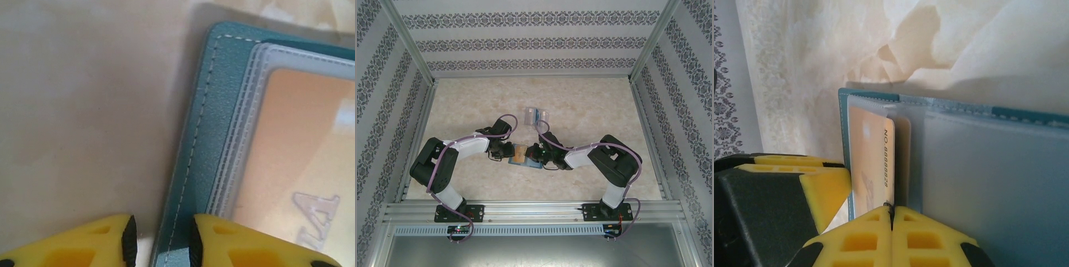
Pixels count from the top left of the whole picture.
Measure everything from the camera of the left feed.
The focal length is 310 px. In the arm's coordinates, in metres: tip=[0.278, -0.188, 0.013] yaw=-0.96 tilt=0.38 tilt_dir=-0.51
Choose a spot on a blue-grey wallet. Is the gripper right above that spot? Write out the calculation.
Blue-grey wallet: at (217, 119)
Going straight down, the gripper lands at: (162, 227)
Gap right in the image ≈ 0.014 m
Gap up in the image ≈ 0.033 m
Image right, in the arm's axes = (cos(yaw), sin(yaw)) = (cos(-0.96), sin(-0.96)) = (0.574, -0.819)
Image up, in the arm's axes = (-sin(yaw), cos(yaw)) = (0.819, 0.574)
Move = gap right × image right + gap up × image up = 0.014 × (0.574, -0.819) + 0.033 × (0.819, 0.574) = (0.035, 0.007) m
Goal = tip + move = (0.278, -0.188) + (0.035, 0.007) = (0.313, -0.181) m
Distance to move = √(0.035² + 0.007²) = 0.036 m
Lined up (within 0.02 m)? 0.036 ≥ 0.02, so no
